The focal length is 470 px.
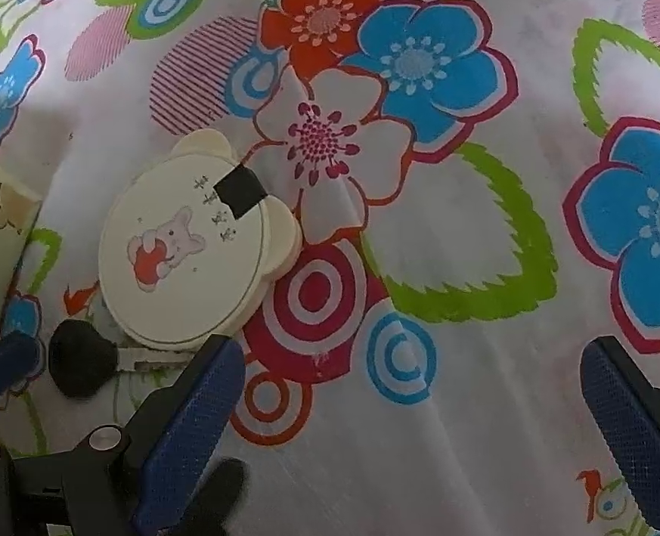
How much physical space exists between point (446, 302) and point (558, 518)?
7.8 cm

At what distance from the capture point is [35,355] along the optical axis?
0.174 metres

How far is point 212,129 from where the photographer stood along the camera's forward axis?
0.583 ft

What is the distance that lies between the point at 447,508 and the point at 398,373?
46 mm

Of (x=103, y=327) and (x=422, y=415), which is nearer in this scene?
(x=422, y=415)

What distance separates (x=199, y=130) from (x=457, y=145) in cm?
10.3

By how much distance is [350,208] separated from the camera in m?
0.155

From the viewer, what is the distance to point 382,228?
0.151 meters

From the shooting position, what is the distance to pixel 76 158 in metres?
0.197

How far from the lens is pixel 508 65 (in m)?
0.155

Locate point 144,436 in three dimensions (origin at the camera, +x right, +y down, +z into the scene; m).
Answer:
(-0.037, 0.033, 0.081)

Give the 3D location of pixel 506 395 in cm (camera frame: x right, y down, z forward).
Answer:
(5.1, 3.9, 12.9)

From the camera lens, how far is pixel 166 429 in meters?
0.083

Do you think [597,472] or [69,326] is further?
[69,326]

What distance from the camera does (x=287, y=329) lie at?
0.151m

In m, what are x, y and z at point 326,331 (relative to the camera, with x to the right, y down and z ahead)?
(-0.001, 0.020, 0.147)

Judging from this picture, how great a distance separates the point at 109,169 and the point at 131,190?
2.8 centimetres

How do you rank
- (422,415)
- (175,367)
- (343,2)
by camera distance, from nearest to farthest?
(422,415)
(175,367)
(343,2)

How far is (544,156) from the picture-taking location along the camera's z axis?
0.143 meters

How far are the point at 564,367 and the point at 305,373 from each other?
8.0 cm

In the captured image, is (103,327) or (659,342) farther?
(103,327)

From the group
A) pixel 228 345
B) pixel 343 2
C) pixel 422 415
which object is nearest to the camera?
pixel 228 345

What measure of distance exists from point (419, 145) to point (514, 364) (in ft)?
0.263
